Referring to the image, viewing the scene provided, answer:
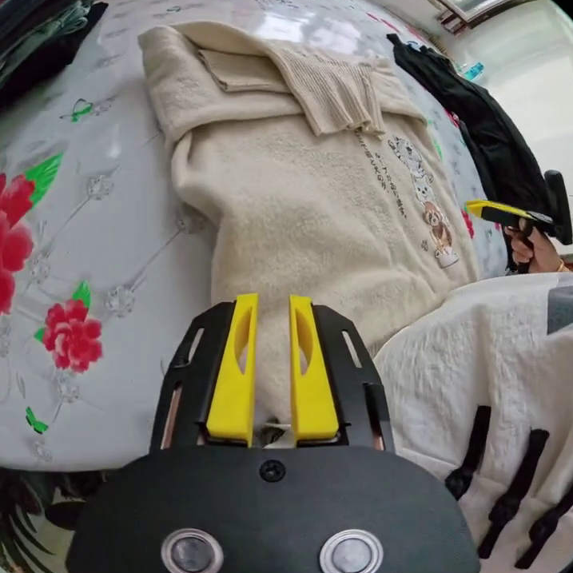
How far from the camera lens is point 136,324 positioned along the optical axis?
0.190 m

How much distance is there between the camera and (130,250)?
0.195 meters

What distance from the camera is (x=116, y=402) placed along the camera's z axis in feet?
0.554

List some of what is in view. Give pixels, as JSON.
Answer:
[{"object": "flowery quilted bed cover", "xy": [75, 217]}]

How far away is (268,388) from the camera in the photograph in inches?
8.83

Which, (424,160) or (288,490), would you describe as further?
(424,160)

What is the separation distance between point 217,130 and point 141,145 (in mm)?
93

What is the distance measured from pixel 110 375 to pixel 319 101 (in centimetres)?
43.2

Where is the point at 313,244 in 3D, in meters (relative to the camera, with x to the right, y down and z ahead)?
(0.030, -0.046, 0.241)

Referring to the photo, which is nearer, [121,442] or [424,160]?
[121,442]

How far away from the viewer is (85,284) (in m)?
0.174

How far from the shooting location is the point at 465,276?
0.373m

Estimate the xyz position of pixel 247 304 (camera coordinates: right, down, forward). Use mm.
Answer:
(-20, 9, 111)

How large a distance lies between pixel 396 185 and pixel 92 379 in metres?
0.486

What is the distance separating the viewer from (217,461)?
4.5 centimetres

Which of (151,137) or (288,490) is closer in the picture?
(288,490)

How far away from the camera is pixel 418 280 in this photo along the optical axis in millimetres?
314

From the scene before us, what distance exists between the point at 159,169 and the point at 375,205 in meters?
0.285
